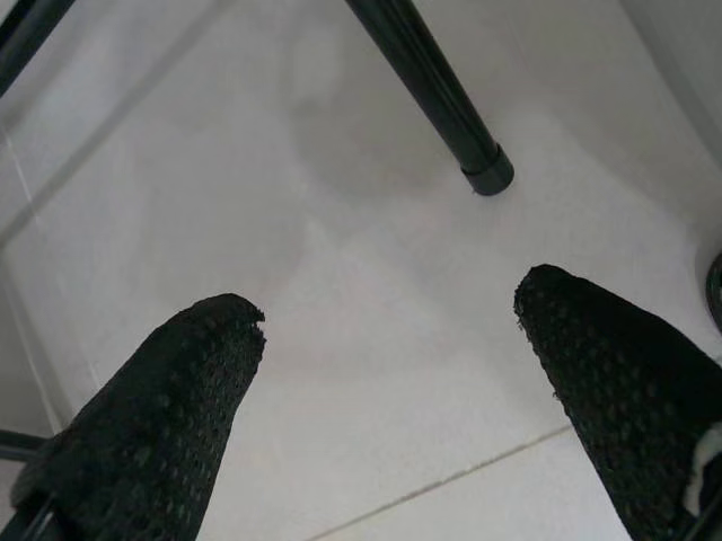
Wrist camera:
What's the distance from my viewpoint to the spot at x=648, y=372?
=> 2.5 in
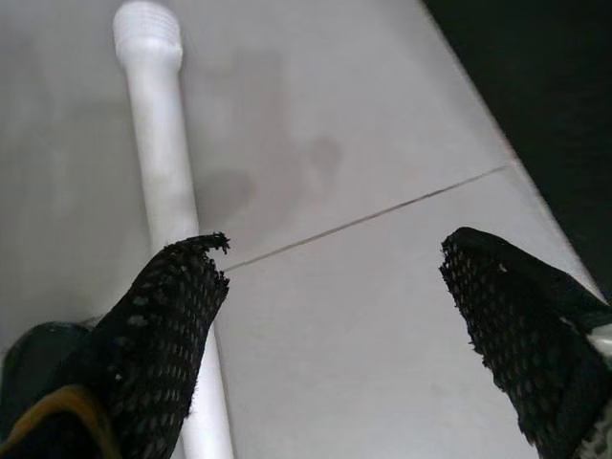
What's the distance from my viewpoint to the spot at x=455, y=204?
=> 11.6 in
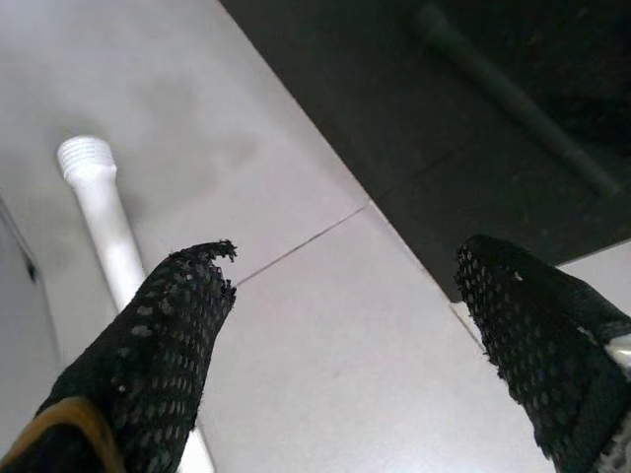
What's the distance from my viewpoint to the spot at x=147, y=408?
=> 2.4 in
